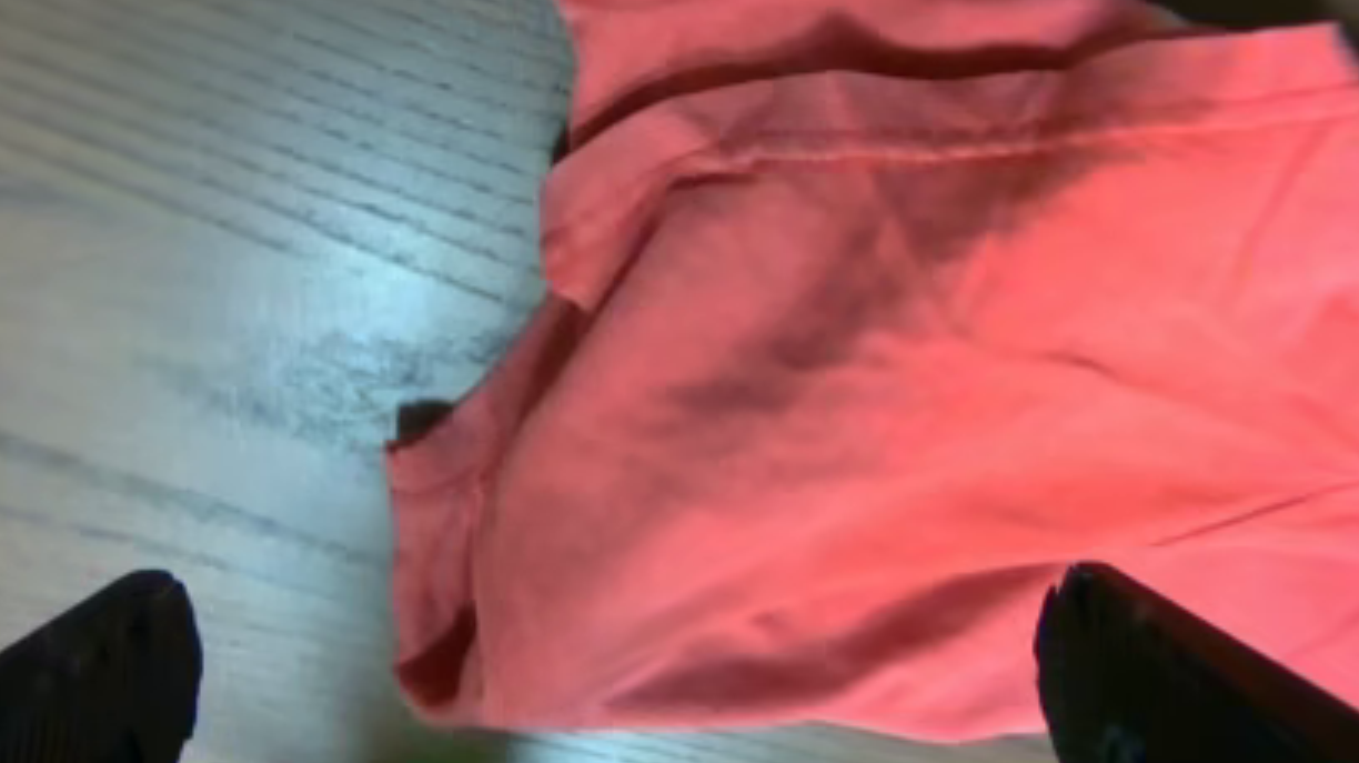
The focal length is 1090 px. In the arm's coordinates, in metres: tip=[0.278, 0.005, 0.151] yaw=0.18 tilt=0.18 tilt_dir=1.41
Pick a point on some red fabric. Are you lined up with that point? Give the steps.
Red fabric: at (1030, 294)
Spot straight below the gripper: (576, 197)
Gap right in the image ≈ 0.098 m
Gap up in the image ≈ -0.018 m
Image right, in the arm's axes = (cos(yaw), sin(yaw)) = (cos(0.18), sin(0.18)) = (0.984, 0.179)
Image up, in the arm's axes = (-sin(yaw), cos(yaw)) = (-0.179, 0.984)
Move = gap right * image right + gap up * image up = 0.098 * (0.984, 0.179) + (-0.018) * (-0.179, 0.984) = (0.100, 0.000) m
Target = tip + move = (0.278, 0.005) + (0.100, 0.000) = (0.378, 0.005) m
Length of the move = sqrt(0.100^2 + 0.000^2) = 0.100 m
Lined up (within 0.02 m)? 0.100 >= 0.02, so no
